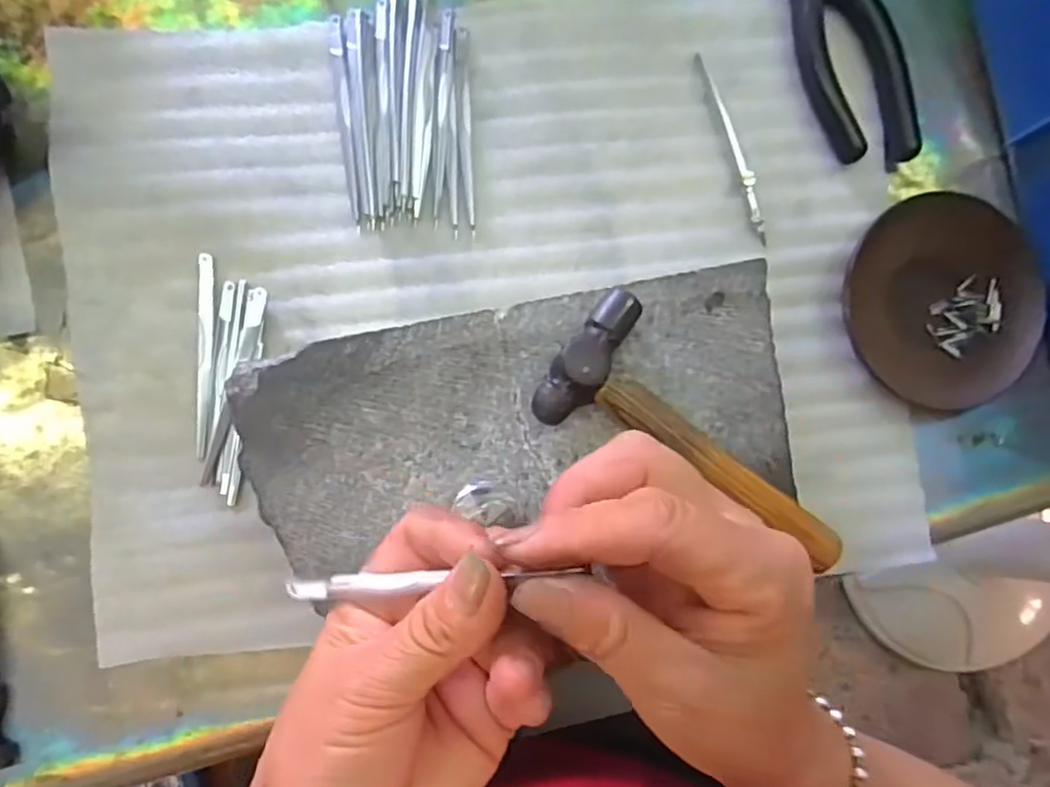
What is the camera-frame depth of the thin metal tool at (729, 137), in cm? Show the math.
Opposite edges: (699, 53), (766, 242)
Physical span across the line of sight ≈ 10.9 cm
Span in the image = √((766 - 699)² + (242 - 53)²) = 201 px
Focal length ≈ 650 px
Depth = focal length × physical span / span in the image = 650 × 10.9 / 201 = 35.2 cm
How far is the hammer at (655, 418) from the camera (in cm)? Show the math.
Opposite edges: (538, 386), (842, 551)
Physical span across the line of sight ≈ 15.3 cm
Span in the image = √((842 - 538)² + (551 - 386)²) = 346 px
Depth = focal length × physical span / span in the image = 650 × 15.3 / 346 = 28.7 cm
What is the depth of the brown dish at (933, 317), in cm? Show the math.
Opposite edges: (945, 191), (945, 415)
Physical span across the line of sight ≈ 12.3 cm
Span in the image = 415 - 191 = 224 px
Depth = focal length × physical span / span in the image = 650 × 12.3 / 224 = 35.7 cm
